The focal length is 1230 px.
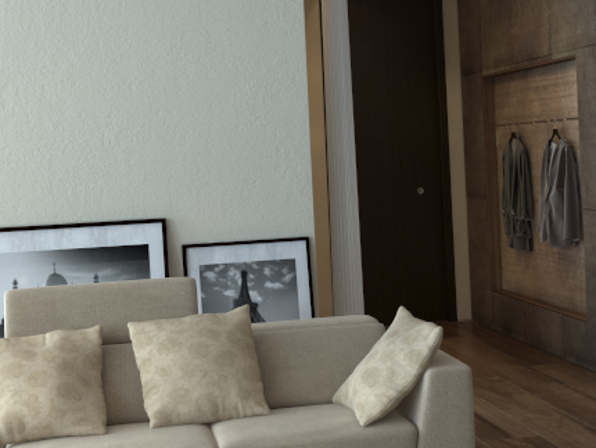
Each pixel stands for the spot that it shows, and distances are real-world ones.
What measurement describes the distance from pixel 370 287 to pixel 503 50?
234 centimetres

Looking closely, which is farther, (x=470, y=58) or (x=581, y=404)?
(x=470, y=58)

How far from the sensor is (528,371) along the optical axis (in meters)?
7.78

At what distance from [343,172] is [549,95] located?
1.85 m

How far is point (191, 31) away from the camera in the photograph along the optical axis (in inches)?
267

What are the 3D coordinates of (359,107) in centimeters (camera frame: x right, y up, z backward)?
(50, 95, -1002)

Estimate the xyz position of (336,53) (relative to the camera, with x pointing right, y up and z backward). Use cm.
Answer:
(23, 102, -734)

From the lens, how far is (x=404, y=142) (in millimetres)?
10096

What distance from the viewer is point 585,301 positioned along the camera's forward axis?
7.94 m

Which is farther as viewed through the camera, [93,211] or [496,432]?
[93,211]

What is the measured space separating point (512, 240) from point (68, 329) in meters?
4.49

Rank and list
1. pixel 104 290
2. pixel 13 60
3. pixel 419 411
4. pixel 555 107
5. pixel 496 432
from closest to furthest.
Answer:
pixel 419 411 < pixel 104 290 < pixel 496 432 < pixel 13 60 < pixel 555 107

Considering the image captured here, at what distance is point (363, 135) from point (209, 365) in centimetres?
519

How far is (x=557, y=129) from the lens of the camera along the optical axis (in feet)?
26.5

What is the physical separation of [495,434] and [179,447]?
203 cm

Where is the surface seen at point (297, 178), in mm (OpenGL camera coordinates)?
(-1, 258, -6925)

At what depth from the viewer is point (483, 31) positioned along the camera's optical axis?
9.39 metres

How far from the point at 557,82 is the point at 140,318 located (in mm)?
3979

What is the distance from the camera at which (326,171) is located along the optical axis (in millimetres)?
9918

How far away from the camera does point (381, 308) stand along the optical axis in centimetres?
1013

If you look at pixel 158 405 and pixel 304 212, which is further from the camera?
pixel 304 212

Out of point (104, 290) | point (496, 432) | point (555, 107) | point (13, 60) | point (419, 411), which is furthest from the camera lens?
point (555, 107)

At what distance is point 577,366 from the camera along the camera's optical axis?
7822 millimetres
